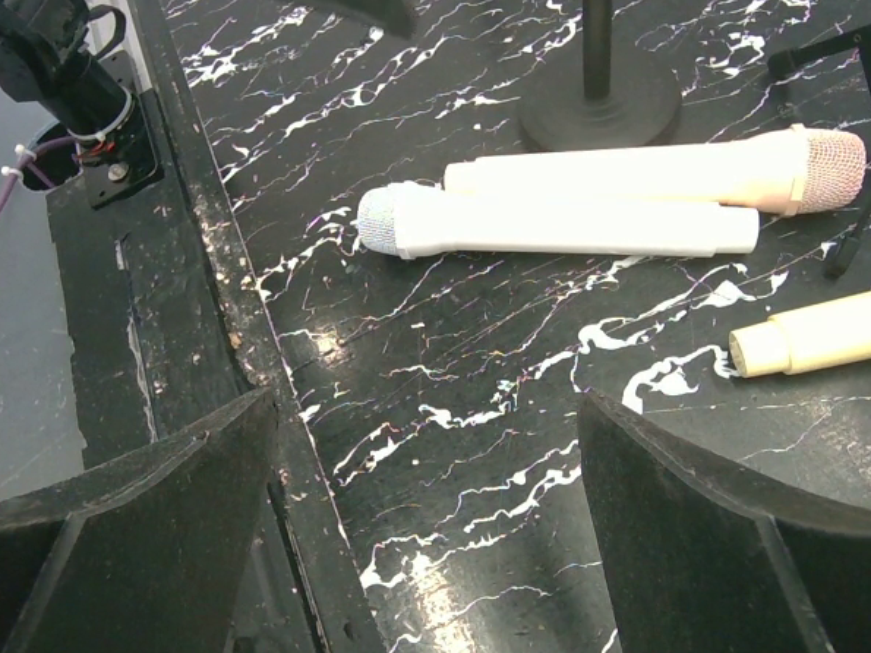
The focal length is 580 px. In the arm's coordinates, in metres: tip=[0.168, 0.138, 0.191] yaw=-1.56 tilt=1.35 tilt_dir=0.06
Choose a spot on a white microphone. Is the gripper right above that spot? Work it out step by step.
White microphone: at (407, 220)
Spot straight below the gripper: (507, 517)
Gap right in the image ≈ -0.044 m
Gap up in the image ≈ 0.167 m
Image right, in the arm's axes = (cos(yaw), sin(yaw)) = (cos(-1.56), sin(-1.56)) = (0.011, -1.000)
Image up, in the arm's axes = (-sin(yaw), cos(yaw)) = (1.000, 0.011)
Move = gap right · image right + gap up · image up = -0.044 · (0.011, -1.000) + 0.167 · (1.000, 0.011) = (0.167, 0.046) m
Target = tip + move = (0.168, 0.138) + (0.167, 0.046) = (0.335, 0.184) m
Distance to move = √(0.167² + 0.046²) = 0.173 m
Lined up (within 0.02 m)? 0.173 ≥ 0.02, so no
